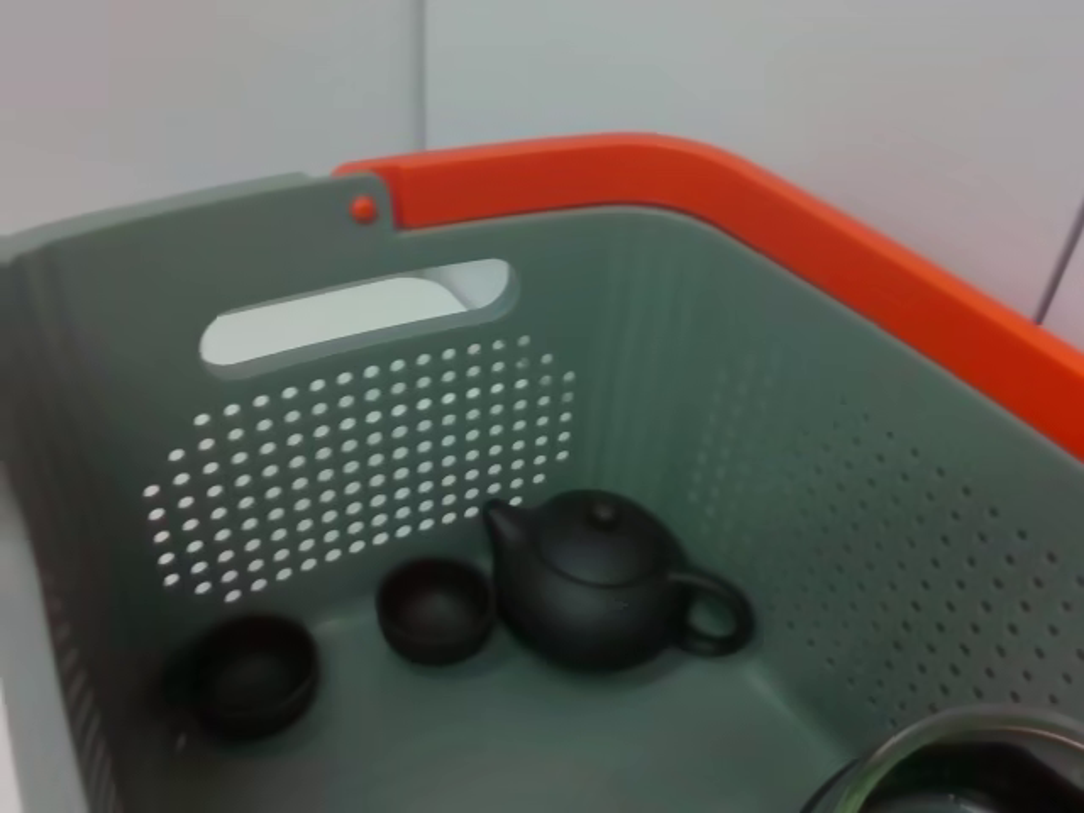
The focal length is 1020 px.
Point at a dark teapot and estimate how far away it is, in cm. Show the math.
Location: (597, 583)
Edge pixels: (610, 494), (629, 665)
Apparent span = √((629 - 610)² + (665 - 494)²) = 172 px
True span ≈ 6.9 cm
Depth = focal length · true span / apparent span = 1020 · 6.9 / 172 = 40.9 cm
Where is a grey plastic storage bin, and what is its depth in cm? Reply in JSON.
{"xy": [852, 436], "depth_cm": 34.3}
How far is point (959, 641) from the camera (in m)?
0.33
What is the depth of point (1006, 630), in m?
0.31
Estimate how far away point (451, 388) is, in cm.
39.6
